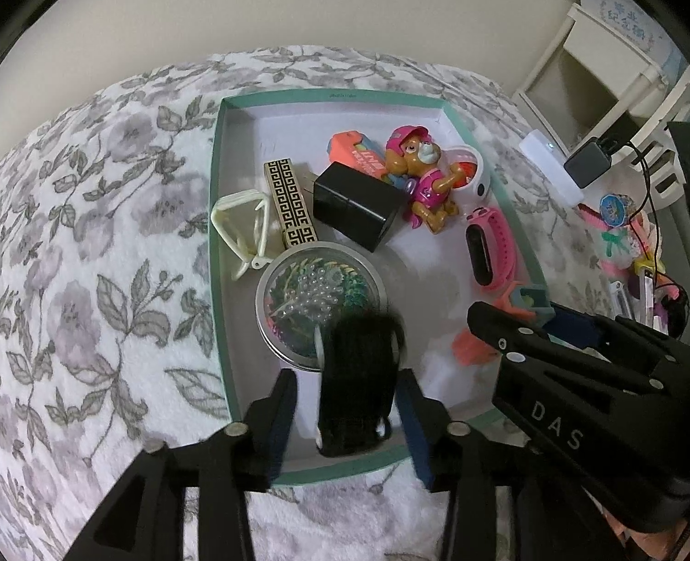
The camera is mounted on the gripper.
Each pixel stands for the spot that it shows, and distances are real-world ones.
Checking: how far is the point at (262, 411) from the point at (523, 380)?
8.2 centimetres

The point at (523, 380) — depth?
6.7 centimetres

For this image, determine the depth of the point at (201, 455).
6.1 centimetres

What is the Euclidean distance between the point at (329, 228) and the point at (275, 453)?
15.3 centimetres

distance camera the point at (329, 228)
19.4 centimetres

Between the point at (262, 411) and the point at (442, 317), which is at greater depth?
the point at (442, 317)

